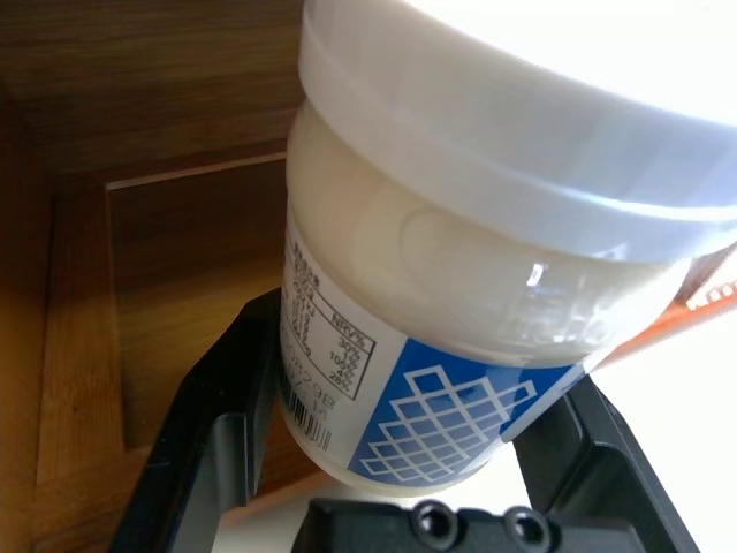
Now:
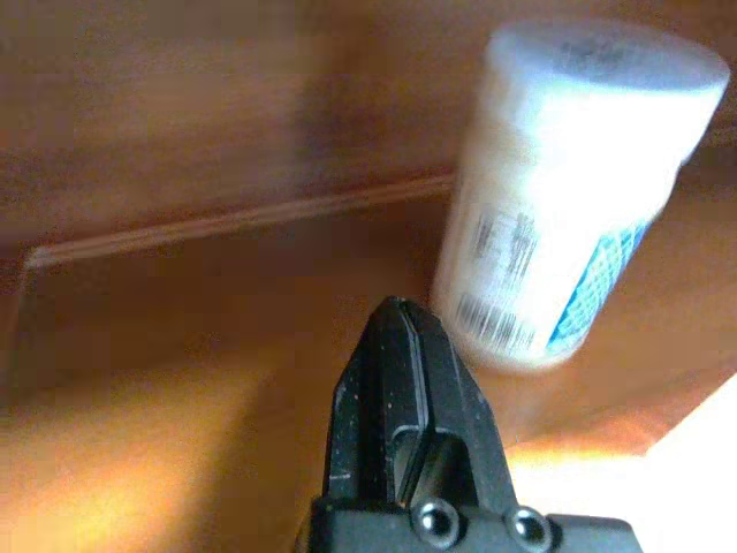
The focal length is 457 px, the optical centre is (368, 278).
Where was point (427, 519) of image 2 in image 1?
on the gripper
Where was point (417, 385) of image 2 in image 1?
on the gripper
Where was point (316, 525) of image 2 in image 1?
on the gripper
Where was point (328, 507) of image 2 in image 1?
on the gripper
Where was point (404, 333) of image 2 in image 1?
on the gripper
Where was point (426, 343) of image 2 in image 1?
on the gripper
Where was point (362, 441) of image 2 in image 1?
on the gripper
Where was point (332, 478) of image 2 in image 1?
on the gripper
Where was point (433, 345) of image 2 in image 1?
on the gripper
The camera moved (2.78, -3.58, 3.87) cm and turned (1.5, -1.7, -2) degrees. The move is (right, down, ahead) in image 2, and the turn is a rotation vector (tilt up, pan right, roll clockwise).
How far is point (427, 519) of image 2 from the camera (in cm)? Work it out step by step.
Match in image 1: it moves with the camera, so can't triangulate
Depth ≈ 5.9 cm
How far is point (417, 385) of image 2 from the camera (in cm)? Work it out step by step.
Match in image 1: it moves with the camera, so can't triangulate
Depth ≈ 7.6 cm
